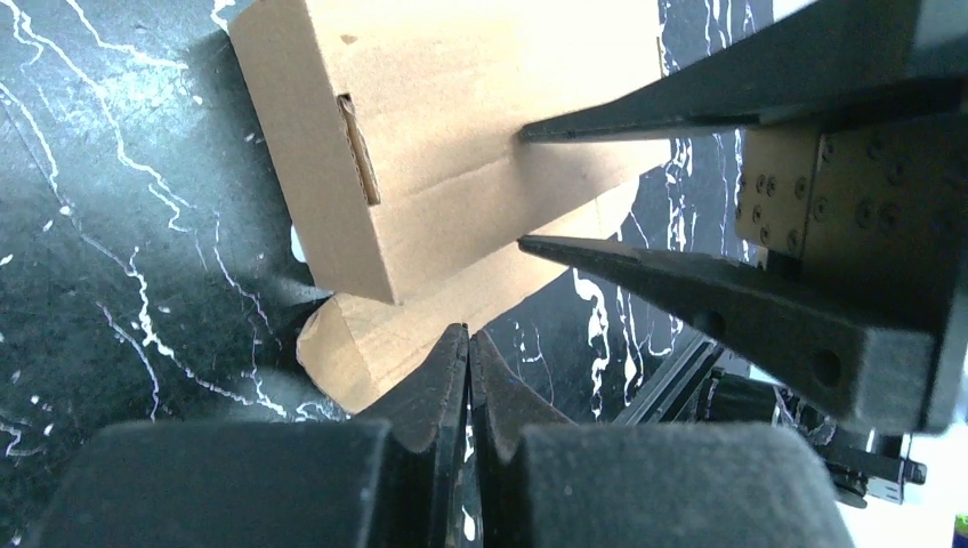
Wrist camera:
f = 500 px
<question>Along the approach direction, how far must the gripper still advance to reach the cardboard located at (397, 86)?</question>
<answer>5 centimeters</answer>
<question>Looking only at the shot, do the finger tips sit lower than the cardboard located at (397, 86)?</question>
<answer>yes</answer>
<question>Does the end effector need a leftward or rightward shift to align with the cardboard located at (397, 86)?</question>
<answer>left</answer>
